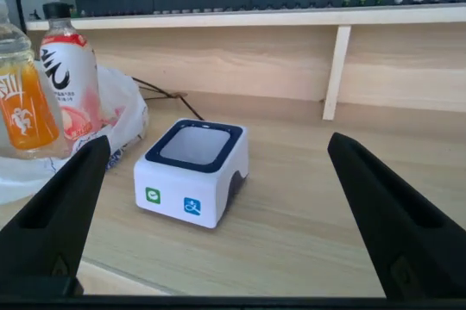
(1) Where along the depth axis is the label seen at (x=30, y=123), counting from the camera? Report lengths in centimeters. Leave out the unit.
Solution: 41.7
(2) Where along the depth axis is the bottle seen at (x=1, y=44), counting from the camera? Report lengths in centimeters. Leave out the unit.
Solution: 36.3
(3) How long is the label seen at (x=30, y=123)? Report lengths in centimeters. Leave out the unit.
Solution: 12.0
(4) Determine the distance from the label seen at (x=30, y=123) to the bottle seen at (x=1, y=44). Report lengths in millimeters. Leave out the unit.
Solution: 111
